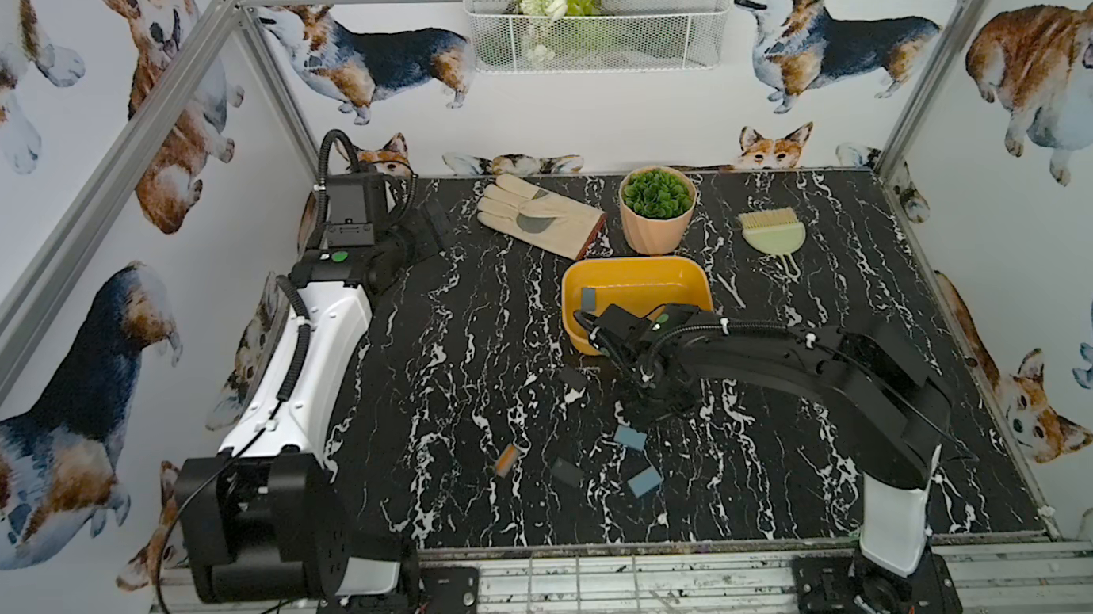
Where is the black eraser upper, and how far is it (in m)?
(569, 374), 0.960 m
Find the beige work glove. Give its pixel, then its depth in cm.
(513, 206), 117.4 cm
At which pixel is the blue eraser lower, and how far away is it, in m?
(647, 479), 0.849 m
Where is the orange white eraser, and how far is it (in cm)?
(507, 459), 86.5 cm
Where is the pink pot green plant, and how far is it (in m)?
(657, 204), 1.043 m
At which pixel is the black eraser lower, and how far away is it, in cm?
(563, 470), 85.6 cm
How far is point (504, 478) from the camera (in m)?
0.850
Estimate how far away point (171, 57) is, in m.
0.809
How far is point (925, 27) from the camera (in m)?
1.030
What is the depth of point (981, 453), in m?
0.874
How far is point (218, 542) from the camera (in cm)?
41.6
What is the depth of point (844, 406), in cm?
48.3
